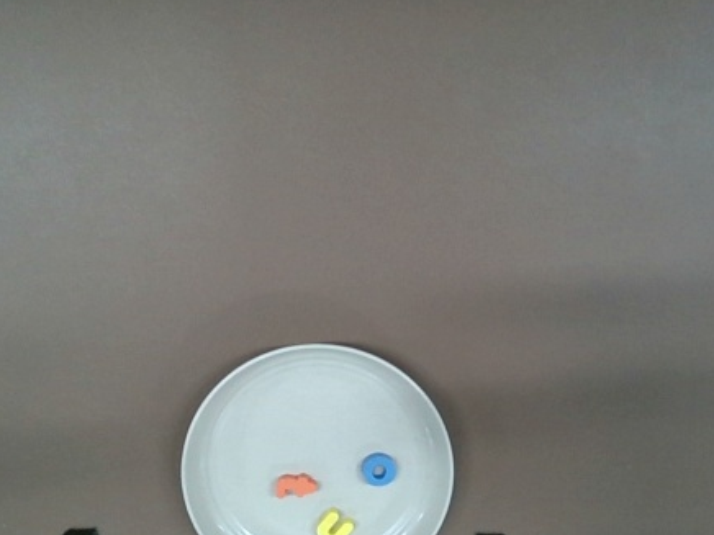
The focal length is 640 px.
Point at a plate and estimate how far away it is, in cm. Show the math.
Pixel: (318, 440)
Opposite edges: (182, 472), (452, 472)
Size in pixels = 452 - 182 = 270 px
Real size ≈ 19.8 cm
Depth = focal length · real size / size in pixels = 640 · 19.8 / 270 = 46.9 cm
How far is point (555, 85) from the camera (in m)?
0.440
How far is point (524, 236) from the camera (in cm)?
45.7
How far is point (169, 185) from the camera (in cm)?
45.1
